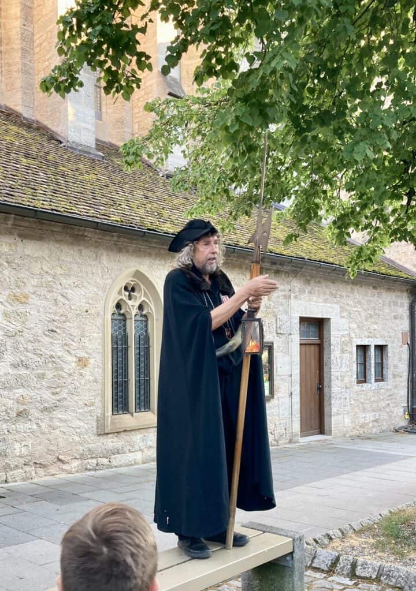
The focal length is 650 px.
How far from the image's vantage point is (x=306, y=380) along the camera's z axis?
43.7 feet

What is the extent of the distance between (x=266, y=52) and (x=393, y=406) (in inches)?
500

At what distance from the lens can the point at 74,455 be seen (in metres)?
8.53

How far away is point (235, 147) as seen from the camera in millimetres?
5387

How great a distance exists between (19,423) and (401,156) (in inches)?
210

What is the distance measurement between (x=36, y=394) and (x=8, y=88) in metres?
7.27

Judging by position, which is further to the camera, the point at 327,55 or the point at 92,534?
the point at 327,55

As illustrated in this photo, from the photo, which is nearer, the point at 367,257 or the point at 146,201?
the point at 367,257

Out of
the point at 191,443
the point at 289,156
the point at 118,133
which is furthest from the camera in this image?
the point at 118,133

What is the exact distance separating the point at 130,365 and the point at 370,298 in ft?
23.6

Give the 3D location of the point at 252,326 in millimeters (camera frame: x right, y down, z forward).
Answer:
(221, 153, 3221)

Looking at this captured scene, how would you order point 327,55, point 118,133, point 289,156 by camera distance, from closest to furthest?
point 327,55 < point 289,156 < point 118,133

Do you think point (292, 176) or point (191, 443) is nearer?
point (191, 443)

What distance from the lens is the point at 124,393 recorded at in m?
9.55

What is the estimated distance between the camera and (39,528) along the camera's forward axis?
19.0 feet

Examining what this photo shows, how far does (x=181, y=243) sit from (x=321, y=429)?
35.9 ft

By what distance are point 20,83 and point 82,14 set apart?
27.4 ft

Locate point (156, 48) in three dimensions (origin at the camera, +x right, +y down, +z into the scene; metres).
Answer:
(-1.12, -5.41, 14.26)

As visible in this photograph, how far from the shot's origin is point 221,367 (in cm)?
336

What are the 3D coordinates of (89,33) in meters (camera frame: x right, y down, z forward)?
(-0.90, -1.99, 4.97)

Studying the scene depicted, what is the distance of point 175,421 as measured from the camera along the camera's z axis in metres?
3.24

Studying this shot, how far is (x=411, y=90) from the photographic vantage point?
16.4 feet

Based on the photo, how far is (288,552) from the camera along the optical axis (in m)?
3.46
